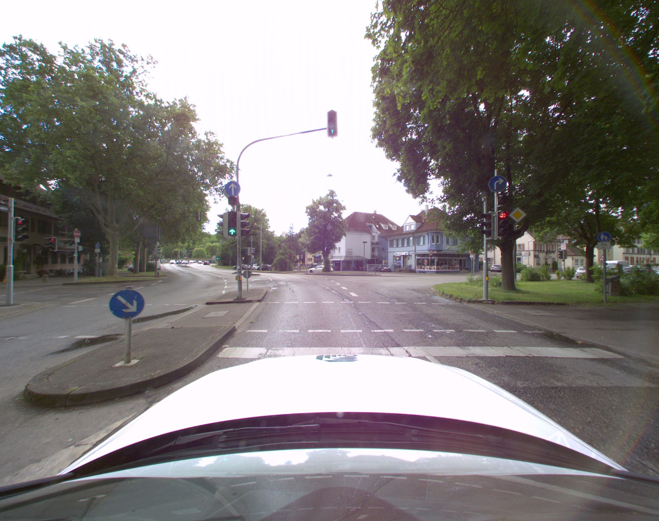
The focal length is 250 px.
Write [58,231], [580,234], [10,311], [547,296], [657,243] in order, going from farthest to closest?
[58,231]
[580,234]
[657,243]
[547,296]
[10,311]

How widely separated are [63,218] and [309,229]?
25701 millimetres

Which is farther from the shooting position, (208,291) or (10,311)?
(208,291)

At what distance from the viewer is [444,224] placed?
1425 centimetres

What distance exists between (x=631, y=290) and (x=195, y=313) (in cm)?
2027

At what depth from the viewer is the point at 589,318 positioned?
6.95 metres

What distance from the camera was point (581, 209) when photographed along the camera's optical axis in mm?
19657

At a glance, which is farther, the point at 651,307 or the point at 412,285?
the point at 412,285

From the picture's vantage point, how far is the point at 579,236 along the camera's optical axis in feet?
75.1

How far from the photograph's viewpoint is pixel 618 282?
11.2 metres

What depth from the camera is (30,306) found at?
962 centimetres

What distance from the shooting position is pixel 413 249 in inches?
1844

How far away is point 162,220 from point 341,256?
35.1 metres

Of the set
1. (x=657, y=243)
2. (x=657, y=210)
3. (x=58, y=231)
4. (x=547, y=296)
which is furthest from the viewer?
(x=58, y=231)

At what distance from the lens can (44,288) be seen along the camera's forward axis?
16.7 m

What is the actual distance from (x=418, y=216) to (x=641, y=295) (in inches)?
1500

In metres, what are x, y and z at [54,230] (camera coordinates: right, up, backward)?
(-30.95, 3.30, -28.93)

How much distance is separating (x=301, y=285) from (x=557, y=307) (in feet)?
42.6

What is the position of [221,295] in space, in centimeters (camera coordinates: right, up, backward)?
(-518, -167, -1220)

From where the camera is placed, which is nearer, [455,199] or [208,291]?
[208,291]

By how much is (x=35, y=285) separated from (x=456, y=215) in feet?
93.1

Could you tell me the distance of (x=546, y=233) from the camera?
21.4 metres

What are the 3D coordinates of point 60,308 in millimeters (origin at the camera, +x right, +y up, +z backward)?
(-9729, -1714, -9316)
